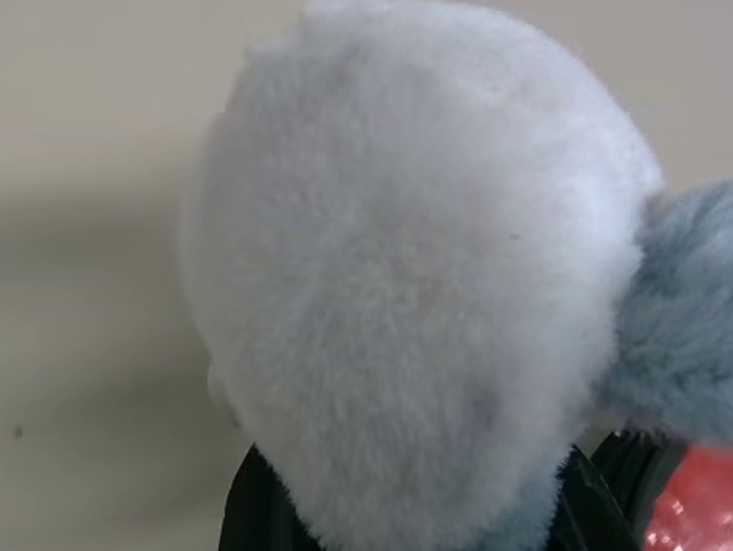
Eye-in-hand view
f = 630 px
Pixel <637, 298> — depth?
~2.5 in

Report the depth value at pixel <648, 281>.
~2.5 in

How far off is the grey-white soft ball at <415, 257> from whoever took this picture?
~2.4 in

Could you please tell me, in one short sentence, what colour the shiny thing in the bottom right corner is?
The shiny thing in the bottom right corner is pinkish red.

Does pixel <409, 214> fall at a range of less than 3.2 in from the camera?
yes

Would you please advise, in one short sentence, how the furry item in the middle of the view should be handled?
Please grip it gently but securely, as it looks soft and could squash or be pulled out of shape.

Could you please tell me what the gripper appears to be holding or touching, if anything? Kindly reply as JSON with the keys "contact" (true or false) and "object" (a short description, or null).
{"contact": true, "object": "fluffy plush item"}

